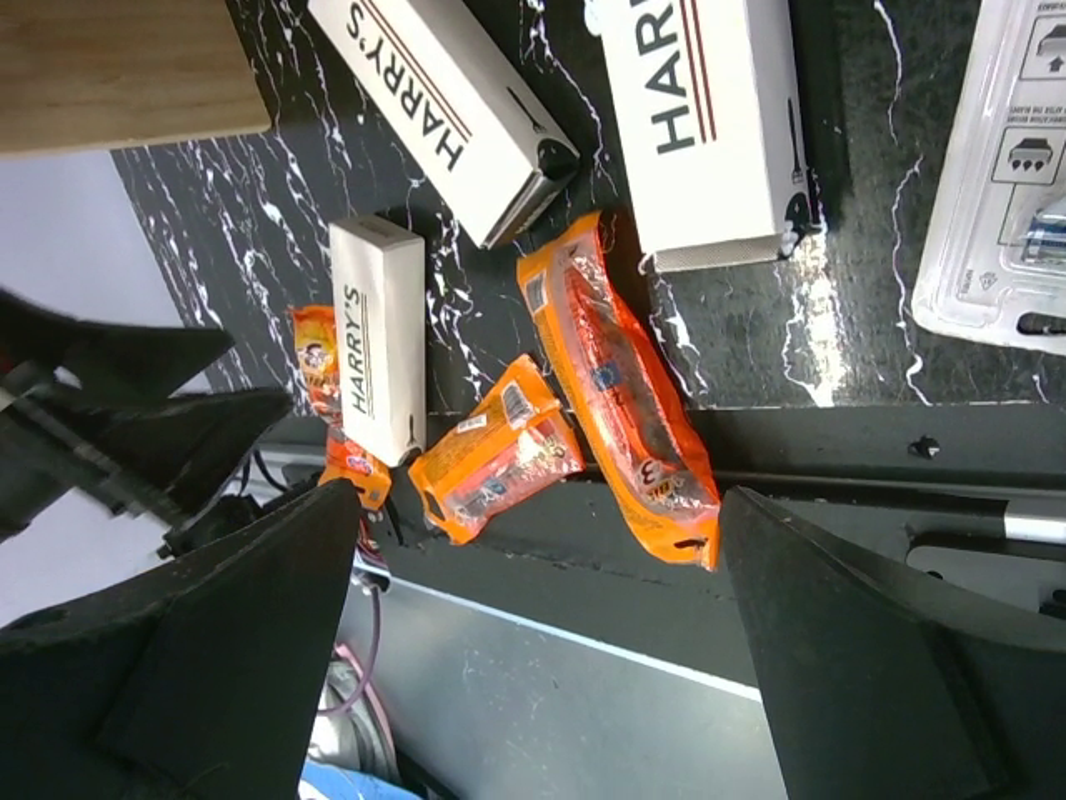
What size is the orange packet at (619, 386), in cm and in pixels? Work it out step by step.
Real size ≈ 17.8 cm
Opposite edges: (553, 241), (701, 566)
Size in pixels = √((701 - 553)² + (566 - 241)²) = 357 px
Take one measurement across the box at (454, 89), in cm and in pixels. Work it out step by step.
Real size ≈ 6.5 cm
Opposite edges: (396, 131), (502, 55)
Size in pixels = √((502 - 396)² + (131 - 55)²) = 130 px
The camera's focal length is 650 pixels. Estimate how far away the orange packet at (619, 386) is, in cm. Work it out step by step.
Distance = focal length · real size / size in pixels = 650 · 17.8 / 357 = 32.4 cm
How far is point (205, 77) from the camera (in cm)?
43.7
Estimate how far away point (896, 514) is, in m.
0.263
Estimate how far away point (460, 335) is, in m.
0.415
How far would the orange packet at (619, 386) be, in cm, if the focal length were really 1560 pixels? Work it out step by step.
Distance = focal length · real size / size in pixels = 1560 · 17.8 / 357 = 77.8 cm
